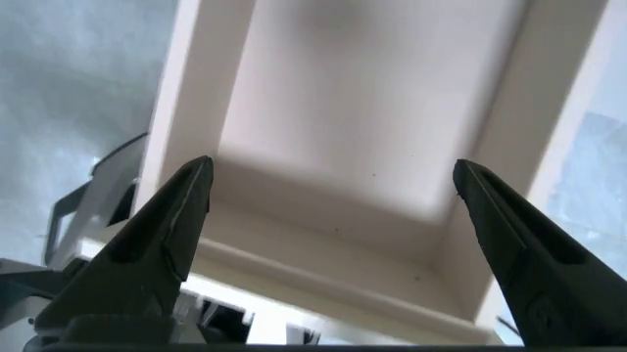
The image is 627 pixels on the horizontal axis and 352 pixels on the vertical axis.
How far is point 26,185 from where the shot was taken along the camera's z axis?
2.914 feet

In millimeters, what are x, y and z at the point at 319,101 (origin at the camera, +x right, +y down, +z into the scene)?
(10, -95, 411)

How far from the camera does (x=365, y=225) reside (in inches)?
16.74

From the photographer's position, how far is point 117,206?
60.8 centimetres

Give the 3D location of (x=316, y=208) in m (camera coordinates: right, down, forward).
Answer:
(0.006, 0.045, 0.429)

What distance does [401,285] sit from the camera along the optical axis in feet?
1.115

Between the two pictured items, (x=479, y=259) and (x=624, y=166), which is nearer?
(x=479, y=259)

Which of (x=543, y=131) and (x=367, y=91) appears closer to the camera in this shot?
(x=543, y=131)

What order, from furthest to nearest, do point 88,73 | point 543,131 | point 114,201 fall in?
point 88,73 > point 114,201 > point 543,131

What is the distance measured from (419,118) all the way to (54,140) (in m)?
0.934

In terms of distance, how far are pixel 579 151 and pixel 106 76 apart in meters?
1.127

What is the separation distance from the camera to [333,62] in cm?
40.2

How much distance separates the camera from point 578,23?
0.886ft

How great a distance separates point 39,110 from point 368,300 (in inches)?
38.55

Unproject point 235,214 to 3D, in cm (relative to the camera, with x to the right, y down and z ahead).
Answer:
(-9.5, 4.9, 40.0)

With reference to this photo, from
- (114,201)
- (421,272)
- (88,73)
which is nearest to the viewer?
(421,272)

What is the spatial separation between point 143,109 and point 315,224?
608 mm

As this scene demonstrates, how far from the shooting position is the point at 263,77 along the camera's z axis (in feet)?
1.358

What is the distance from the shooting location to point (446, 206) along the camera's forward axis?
1.351 feet

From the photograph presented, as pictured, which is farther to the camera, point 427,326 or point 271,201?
point 271,201

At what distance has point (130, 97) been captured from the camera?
0.796 meters

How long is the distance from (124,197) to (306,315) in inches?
19.88

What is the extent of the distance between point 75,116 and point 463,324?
0.962 m
